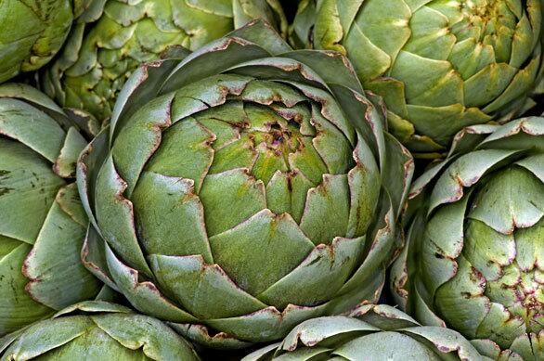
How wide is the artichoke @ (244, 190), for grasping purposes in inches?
4.1
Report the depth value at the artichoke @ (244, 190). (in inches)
16.5
